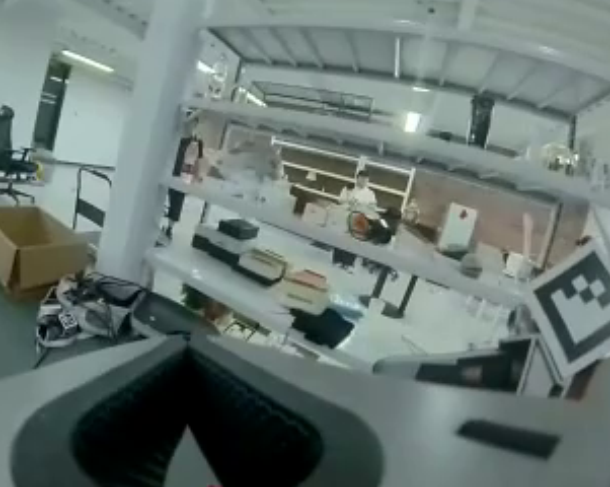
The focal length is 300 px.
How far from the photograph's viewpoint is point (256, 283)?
5.322ft

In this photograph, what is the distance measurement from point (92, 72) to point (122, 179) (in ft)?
17.95

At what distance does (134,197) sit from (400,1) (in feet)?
8.65

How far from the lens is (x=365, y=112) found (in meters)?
1.34

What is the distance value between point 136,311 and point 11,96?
4.20 meters

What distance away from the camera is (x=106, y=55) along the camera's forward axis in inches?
169.61

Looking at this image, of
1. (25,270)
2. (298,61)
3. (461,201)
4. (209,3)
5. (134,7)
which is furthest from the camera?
(461,201)

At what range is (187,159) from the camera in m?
1.44

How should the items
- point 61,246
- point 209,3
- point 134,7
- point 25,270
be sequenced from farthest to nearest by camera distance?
point 134,7
point 209,3
point 61,246
point 25,270

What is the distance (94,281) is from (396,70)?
1.87 meters

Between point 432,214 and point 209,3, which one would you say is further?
point 432,214

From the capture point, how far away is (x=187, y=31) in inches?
48.09

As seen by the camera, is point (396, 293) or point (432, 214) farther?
point (432, 214)

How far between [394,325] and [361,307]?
0.639 ft

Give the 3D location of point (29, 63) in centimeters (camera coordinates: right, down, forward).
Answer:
(-379.0, -256.0, 267.1)

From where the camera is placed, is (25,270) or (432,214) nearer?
(25,270)

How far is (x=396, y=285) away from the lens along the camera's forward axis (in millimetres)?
4669

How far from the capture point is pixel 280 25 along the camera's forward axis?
3.774 ft

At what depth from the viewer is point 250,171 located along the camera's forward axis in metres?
1.52

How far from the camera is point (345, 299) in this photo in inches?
66.23

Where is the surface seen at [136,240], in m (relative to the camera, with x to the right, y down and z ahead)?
(-0.863, 0.008, 1.447)

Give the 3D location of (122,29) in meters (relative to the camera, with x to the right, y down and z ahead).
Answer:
(-2.222, -2.848, 2.910)

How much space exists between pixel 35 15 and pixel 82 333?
473.9 centimetres
